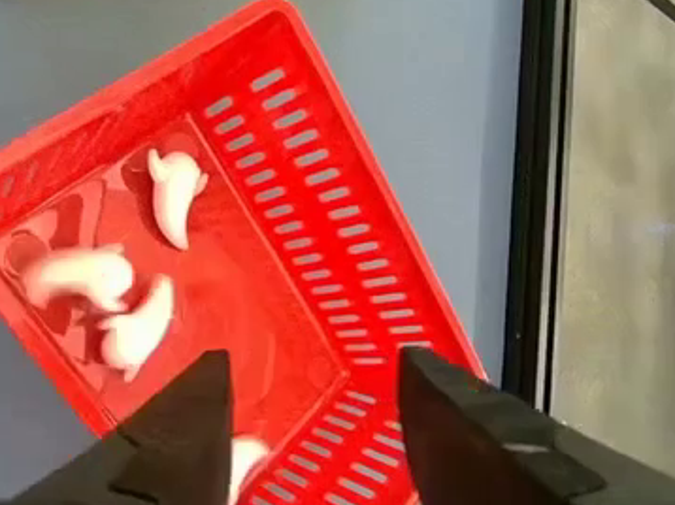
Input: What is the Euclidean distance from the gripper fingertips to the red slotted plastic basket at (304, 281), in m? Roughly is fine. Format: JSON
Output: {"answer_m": 0.13}
